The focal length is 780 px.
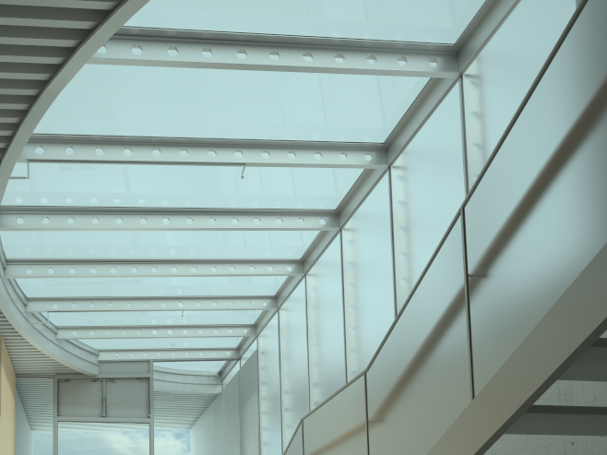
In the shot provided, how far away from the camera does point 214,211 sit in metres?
10.8

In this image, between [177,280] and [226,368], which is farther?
[226,368]

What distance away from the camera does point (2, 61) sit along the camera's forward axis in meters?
6.66

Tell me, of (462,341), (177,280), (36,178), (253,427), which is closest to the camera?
(462,341)

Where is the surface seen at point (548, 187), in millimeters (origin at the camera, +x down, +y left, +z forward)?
(-136, -988, 3497)

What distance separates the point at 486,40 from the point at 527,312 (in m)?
4.74

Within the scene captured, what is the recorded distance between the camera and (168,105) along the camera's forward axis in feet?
27.8

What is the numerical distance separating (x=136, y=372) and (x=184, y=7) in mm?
10623

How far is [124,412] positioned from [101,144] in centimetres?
866

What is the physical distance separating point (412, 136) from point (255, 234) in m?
3.26

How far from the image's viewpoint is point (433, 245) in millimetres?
8313

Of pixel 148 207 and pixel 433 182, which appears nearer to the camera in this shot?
pixel 433 182

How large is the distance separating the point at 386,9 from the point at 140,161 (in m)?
2.91

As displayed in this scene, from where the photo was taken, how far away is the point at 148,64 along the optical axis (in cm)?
742

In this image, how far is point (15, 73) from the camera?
6.81m

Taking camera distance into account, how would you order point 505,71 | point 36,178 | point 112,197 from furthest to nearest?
point 112,197 > point 36,178 > point 505,71

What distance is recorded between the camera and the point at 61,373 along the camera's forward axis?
15999 mm

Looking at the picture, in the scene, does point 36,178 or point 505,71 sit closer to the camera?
point 505,71

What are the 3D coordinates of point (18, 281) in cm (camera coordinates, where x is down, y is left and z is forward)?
(74, 438, 1229)

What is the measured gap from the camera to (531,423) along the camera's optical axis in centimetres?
376

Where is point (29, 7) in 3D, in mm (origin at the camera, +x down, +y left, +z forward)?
(-1488, 1958, 6299)

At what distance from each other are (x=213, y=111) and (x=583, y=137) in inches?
226

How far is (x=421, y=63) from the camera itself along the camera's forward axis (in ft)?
26.8
